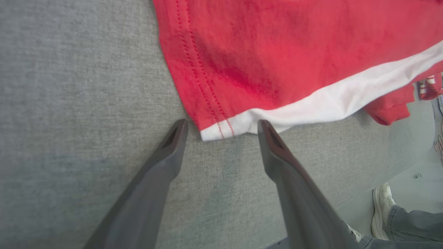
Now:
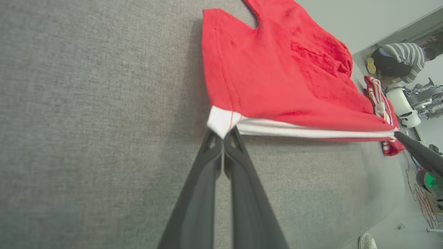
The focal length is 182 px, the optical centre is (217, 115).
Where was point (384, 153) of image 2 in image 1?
[420, 98]
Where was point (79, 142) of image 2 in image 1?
[23, 65]
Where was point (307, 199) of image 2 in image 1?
[332, 143]
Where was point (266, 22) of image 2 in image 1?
out of view
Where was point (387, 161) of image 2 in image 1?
[422, 106]
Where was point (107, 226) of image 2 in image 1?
[79, 171]
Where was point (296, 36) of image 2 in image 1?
out of view
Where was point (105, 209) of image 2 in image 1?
[73, 152]
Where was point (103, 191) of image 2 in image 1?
[66, 129]
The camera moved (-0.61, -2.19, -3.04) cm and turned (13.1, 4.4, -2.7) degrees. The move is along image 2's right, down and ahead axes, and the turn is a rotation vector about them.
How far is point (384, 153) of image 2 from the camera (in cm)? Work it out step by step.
Match in image 1: (420, 98)
Lens distortion: too large to triangulate
Depth by eye ≈ 37.5 cm
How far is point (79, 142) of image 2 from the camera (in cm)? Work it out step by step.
Match in image 1: (23, 65)
Lens distortion: too large to triangulate
Depth by eye ≈ 9.2 cm
